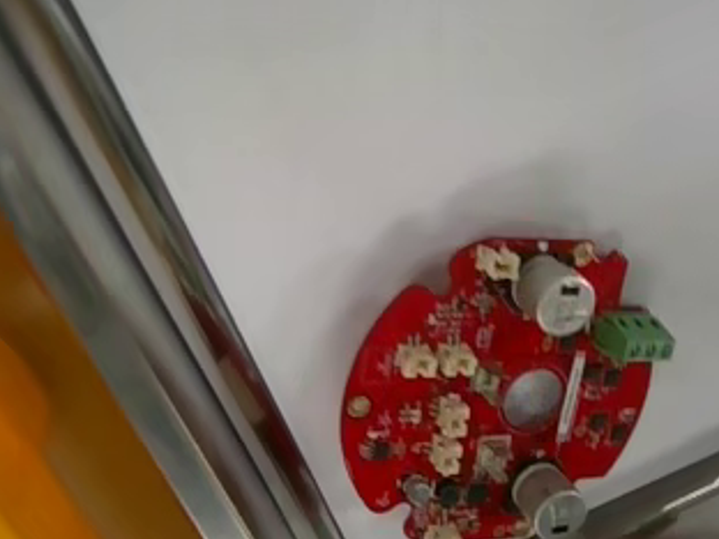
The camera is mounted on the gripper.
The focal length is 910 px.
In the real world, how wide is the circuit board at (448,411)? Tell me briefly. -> Looks like 8.9 cm.
